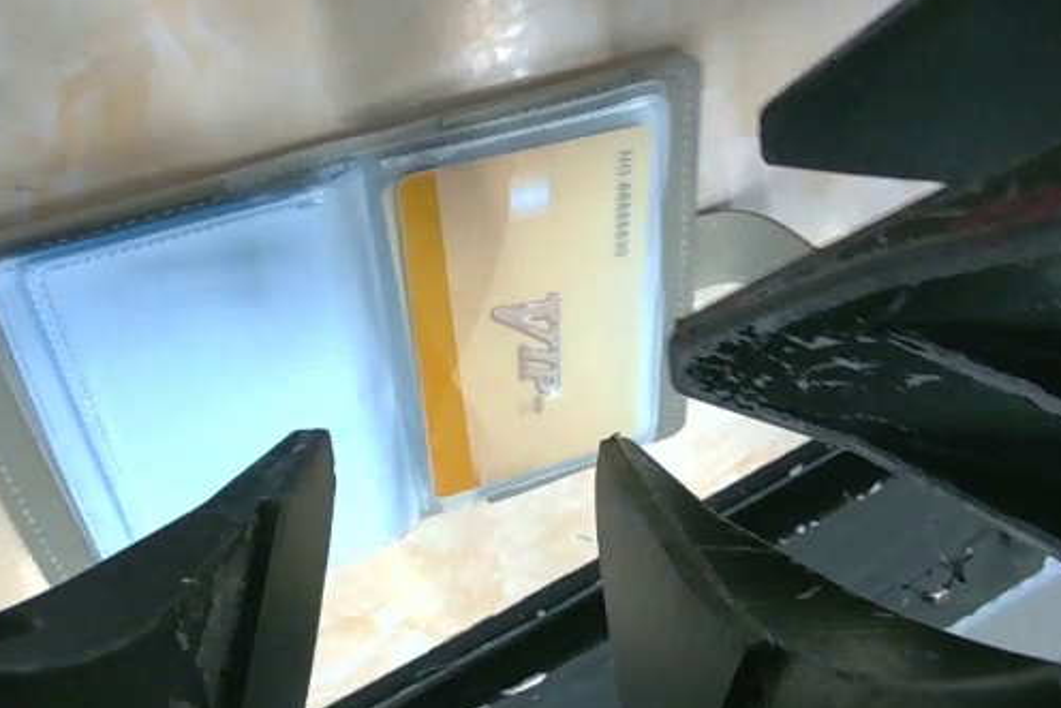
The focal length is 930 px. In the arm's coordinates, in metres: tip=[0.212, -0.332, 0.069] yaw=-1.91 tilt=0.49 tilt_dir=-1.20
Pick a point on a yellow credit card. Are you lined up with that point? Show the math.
Yellow credit card: pixel (527, 225)
Going straight down, the gripper lands at: (366, 318)
Gap right in the picture ≈ 0.036 m
Gap up in the picture ≈ 0.015 m
Picture right, in the arm's axes = (cos(yaw), sin(yaw)) = (cos(-1.91), sin(-1.91)) = (-0.333, -0.943)
Picture up, in the arm's axes = (-sin(yaw), cos(yaw)) = (0.943, -0.333)
Move = gap right × picture right + gap up × picture up = 0.036 × (-0.333, -0.943) + 0.015 × (0.943, -0.333) = (0.002, -0.039) m
Goal = tip + move = (0.212, -0.332) + (0.002, -0.039) = (0.214, -0.371) m
Distance to move = √(0.002² + (-0.039)²) = 0.039 m
Lined up (within 0.02 m)? 0.039 ≥ 0.02, so no
